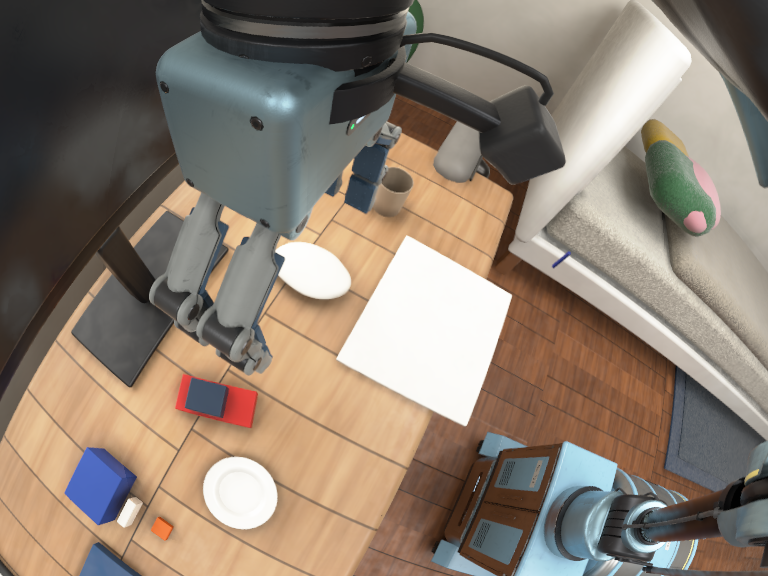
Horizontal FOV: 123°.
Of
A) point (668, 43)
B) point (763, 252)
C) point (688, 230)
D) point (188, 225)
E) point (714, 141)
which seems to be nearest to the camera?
point (188, 225)

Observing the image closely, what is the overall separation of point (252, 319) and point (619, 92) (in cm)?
129.4

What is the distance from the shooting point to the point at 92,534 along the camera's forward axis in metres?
0.358

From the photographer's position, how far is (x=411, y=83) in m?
0.098

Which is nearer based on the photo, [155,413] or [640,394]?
[155,413]

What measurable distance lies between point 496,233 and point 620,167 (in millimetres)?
1261

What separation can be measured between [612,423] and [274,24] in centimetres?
203.5

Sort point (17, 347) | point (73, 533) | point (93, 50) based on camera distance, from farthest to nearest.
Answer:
1. point (73, 533)
2. point (17, 347)
3. point (93, 50)

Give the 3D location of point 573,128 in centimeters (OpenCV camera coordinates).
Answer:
(79.3, -66.8, 125.3)

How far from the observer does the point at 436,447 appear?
4.264ft

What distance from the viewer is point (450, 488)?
123.7 cm

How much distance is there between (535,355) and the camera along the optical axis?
5.164ft

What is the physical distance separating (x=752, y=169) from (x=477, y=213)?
2272 mm

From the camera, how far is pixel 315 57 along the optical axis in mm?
74

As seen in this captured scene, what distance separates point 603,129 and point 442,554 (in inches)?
60.17

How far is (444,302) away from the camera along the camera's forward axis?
0.687m

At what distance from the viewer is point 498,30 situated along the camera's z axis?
64.73 inches

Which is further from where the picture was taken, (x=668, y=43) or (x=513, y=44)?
(x=513, y=44)

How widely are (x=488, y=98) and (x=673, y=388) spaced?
7.366ft

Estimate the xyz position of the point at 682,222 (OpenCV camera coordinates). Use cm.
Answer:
(122.9, -27.0, 109.9)

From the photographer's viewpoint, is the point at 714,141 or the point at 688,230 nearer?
the point at 688,230

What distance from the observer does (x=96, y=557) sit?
32.9cm

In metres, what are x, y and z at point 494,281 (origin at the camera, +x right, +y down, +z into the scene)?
(0.541, -0.032, 1.698)
